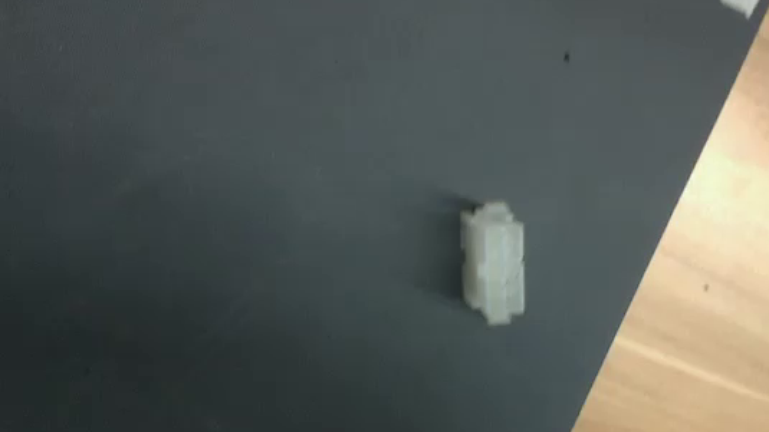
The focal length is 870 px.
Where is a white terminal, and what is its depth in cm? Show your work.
Position in the image: (490, 230)
Opposite edges: (491, 203), (495, 323)
Size in pixels = sqrt((495 - 491)**2 + (323 - 203)**2) = 120 px
True size ~ 3.3 cm
Distance = focal length * true size / size in pixels = 870 * 3.3 / 120 = 23.9 cm
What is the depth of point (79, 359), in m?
0.225
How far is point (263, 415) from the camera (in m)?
0.239
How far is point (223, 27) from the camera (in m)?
0.213
